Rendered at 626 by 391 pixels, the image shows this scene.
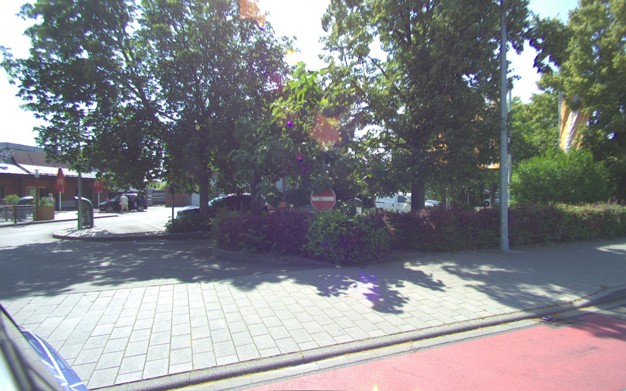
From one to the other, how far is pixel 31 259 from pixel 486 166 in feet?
39.9

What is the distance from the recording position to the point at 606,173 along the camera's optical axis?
40.0ft

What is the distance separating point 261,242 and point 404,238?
332cm

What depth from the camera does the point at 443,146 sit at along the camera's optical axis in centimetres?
903

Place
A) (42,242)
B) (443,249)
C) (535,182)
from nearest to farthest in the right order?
(443,249) < (42,242) < (535,182)

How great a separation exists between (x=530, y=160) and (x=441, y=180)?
236 inches

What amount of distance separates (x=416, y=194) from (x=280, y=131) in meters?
4.52

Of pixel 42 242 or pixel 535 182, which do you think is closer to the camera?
pixel 42 242

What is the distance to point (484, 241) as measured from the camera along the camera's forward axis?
7767 mm

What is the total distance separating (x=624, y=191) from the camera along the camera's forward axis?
1444 centimetres

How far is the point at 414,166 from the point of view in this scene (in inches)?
387

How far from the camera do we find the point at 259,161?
7838 millimetres

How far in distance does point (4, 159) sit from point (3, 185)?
2.22 meters

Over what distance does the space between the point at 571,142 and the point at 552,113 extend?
193 centimetres

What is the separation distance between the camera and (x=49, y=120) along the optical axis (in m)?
11.3

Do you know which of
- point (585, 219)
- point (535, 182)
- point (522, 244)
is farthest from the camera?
point (535, 182)

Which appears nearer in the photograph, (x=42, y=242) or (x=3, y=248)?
(x=3, y=248)

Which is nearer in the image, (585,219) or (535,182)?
(585,219)

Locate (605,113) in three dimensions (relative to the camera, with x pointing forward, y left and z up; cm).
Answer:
(1524, -1391, 369)

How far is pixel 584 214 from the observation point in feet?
30.2

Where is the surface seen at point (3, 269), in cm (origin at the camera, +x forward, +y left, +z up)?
(678, 635, -152)

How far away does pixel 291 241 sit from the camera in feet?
22.8

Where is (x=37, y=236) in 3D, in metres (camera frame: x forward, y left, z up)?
(13.32, 11.06, -1.66)
